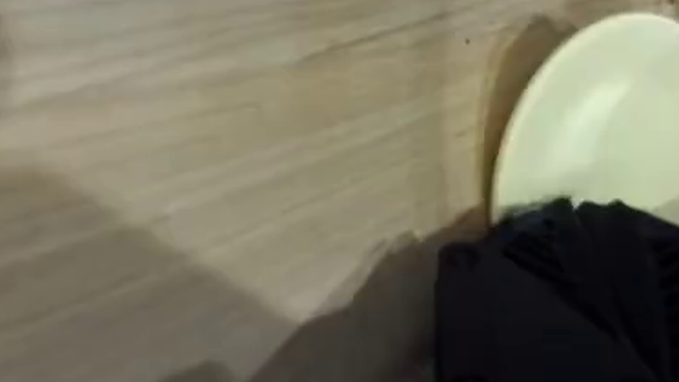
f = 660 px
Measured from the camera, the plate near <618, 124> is 199 mm away.
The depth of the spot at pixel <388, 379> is 160 mm.
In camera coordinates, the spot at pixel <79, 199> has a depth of 106 mm.
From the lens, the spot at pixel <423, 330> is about 171 mm away.
